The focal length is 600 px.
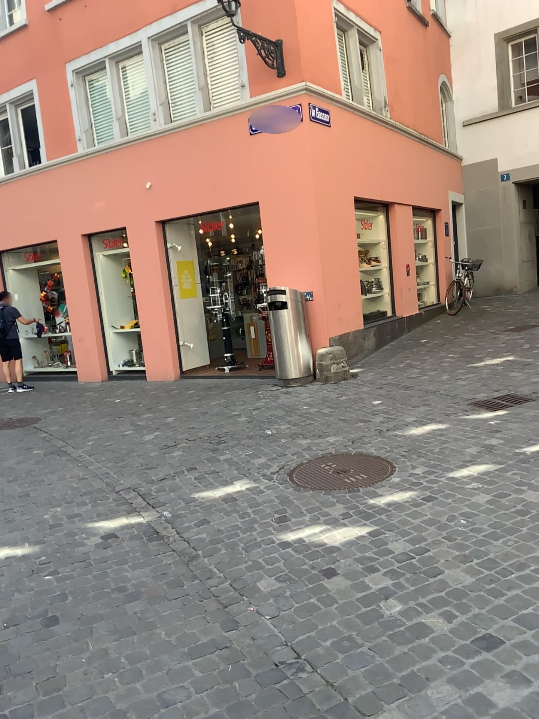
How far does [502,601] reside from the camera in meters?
2.37

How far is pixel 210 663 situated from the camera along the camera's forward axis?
223cm

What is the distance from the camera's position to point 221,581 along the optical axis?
9.39 feet

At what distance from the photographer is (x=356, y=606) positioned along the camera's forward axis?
2.50 m

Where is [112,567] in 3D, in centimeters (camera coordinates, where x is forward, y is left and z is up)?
(312, 83, -109)

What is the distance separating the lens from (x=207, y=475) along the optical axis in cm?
455

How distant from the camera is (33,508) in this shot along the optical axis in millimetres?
4176

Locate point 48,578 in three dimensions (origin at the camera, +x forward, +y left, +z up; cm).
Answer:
(305, 114, -113)

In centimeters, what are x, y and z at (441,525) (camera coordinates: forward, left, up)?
(312, -89, -88)

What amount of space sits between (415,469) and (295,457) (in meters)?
1.04

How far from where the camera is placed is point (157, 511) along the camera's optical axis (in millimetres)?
3898

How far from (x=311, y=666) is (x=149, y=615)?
0.81 metres

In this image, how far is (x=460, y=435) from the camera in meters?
4.57

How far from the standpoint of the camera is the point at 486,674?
6.57 feet

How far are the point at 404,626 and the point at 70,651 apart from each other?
4.34 feet

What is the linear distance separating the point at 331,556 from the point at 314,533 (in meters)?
0.30
